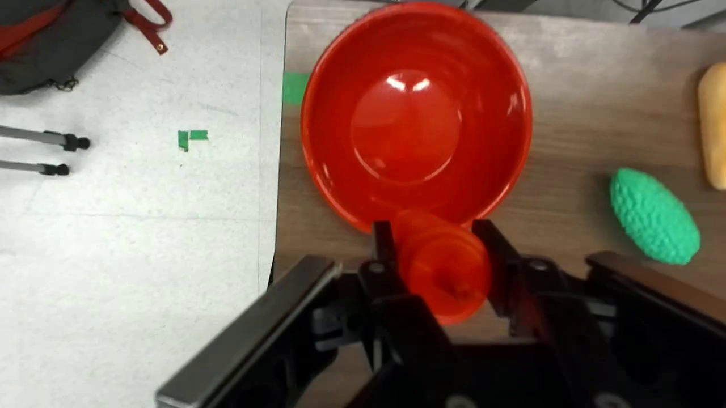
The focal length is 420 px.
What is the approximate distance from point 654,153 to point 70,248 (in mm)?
1181

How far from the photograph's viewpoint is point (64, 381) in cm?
106.8

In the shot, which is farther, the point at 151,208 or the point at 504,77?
the point at 151,208

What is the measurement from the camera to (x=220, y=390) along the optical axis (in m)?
0.08

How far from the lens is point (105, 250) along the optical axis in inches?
40.36

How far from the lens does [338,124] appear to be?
322mm

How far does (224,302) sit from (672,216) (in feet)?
3.22

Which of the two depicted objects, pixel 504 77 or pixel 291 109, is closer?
pixel 504 77

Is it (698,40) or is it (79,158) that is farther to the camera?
(79,158)

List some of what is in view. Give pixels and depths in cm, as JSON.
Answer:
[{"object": "bowl", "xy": [408, 124], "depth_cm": 33.7}, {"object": "bottle", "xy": [444, 272], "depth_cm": 12.8}]

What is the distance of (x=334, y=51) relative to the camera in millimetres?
274

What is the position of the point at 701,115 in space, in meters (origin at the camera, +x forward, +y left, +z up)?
(0.333, -0.270, 0.072)

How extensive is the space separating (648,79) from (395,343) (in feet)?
1.18

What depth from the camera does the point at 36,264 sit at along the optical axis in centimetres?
101.8

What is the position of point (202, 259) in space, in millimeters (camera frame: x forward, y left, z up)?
(1043, 403, -137)

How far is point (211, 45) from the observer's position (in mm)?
967

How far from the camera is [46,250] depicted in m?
1.01

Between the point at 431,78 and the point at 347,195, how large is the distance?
0.11m
